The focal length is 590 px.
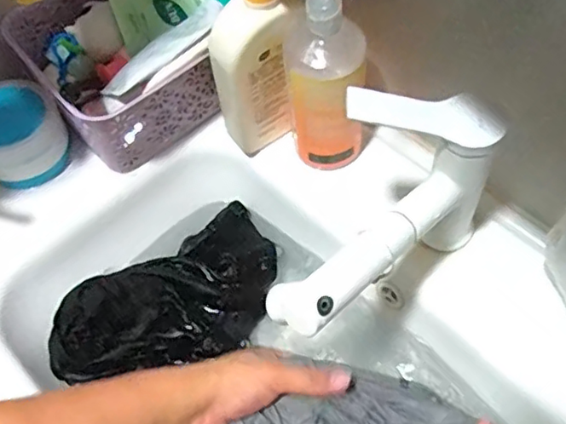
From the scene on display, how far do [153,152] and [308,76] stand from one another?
19.5 cm

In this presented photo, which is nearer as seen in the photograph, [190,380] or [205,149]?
[190,380]

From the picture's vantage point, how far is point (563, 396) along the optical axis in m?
0.496

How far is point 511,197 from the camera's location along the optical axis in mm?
543

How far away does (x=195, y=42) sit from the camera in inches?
21.57

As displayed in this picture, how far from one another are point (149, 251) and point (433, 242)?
29.1 cm

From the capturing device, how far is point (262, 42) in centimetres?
49.1

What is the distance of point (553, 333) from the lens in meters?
0.512

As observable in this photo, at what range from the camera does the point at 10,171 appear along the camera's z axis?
1.792ft

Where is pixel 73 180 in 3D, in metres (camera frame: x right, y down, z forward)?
(-0.210, -0.031, 0.598)

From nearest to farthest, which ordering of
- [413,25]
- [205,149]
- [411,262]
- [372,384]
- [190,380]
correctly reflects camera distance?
1. [190,380]
2. [372,384]
3. [413,25]
4. [411,262]
5. [205,149]

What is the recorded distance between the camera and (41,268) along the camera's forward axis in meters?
0.558

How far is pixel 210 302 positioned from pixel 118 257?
0.107m

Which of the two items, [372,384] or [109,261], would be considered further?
[109,261]

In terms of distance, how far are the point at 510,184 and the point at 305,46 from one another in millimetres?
224

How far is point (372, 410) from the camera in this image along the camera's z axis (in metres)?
0.444

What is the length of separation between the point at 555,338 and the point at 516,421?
7.8 cm

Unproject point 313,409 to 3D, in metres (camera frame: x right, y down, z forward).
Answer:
(0.022, 0.142, 0.429)

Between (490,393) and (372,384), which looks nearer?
(372,384)

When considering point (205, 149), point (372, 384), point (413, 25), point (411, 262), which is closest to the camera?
point (372, 384)

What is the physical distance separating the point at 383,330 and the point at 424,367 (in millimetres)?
51

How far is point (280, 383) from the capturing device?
0.413 m

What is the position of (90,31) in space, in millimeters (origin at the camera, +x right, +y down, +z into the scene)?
(-185, -174, 573)
